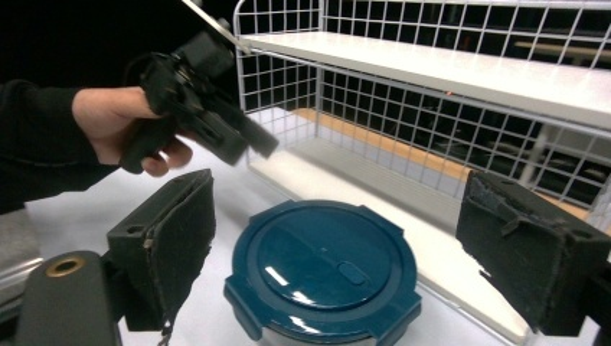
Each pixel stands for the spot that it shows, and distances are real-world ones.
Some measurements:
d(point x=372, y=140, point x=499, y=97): 0.366m
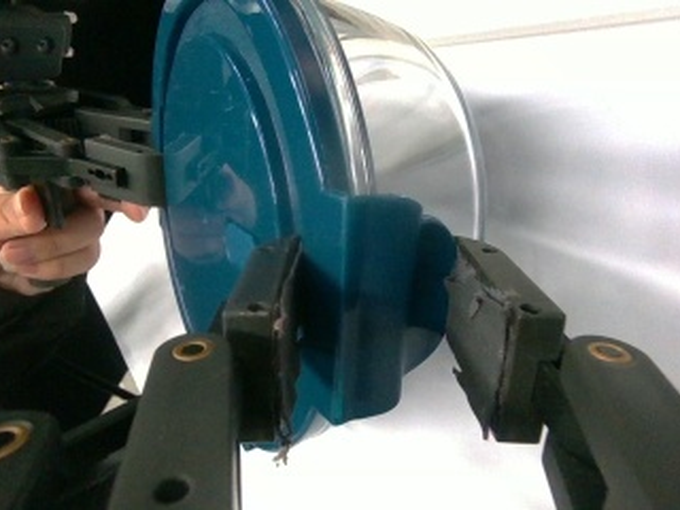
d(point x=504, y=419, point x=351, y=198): 0.044m
